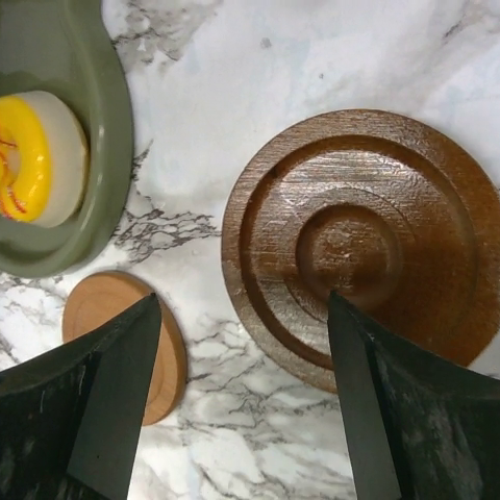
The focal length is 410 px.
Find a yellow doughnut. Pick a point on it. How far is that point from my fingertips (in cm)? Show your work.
Where the fingertips would meet: at (243, 306), depth: about 14.9 cm
Yellow doughnut: at (29, 141), depth: about 18.8 cm
Forward = object depth - fingertip depth = 18.8 - 14.9 = 3.9 cm
Right of the fingertips: about -10.1 cm
Down from the fingertips: about -7.1 cm
Distance = sqrt(forward^2 + right^2 + down^2) = sqrt(3.9^2 + (-10.1)^2 + (-7.1)^2) = 12.9 cm
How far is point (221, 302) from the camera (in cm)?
19.6
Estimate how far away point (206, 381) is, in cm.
21.0
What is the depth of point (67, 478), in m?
0.075
